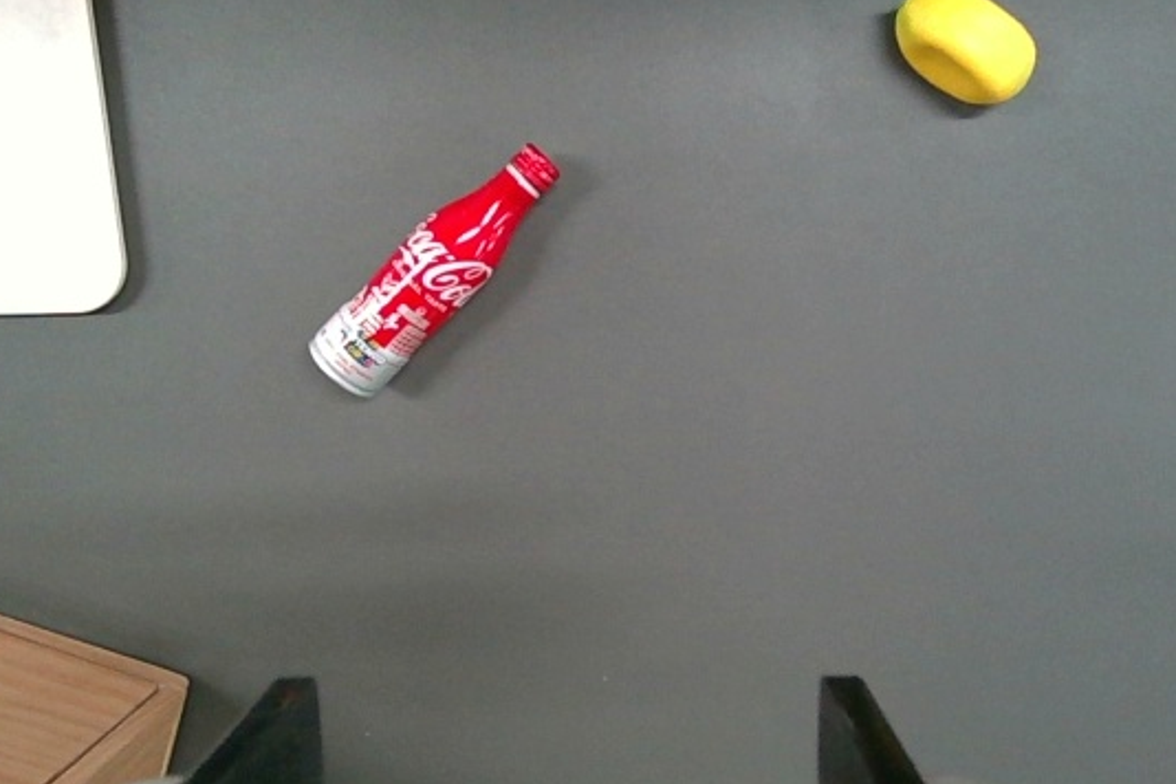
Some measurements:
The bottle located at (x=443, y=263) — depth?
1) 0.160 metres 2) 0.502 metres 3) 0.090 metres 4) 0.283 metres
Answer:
2) 0.502 metres
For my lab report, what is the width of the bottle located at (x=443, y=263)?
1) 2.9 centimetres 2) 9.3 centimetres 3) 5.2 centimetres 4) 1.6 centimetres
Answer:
3) 5.2 centimetres
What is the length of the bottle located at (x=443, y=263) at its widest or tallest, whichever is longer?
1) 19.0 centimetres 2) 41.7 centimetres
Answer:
1) 19.0 centimetres
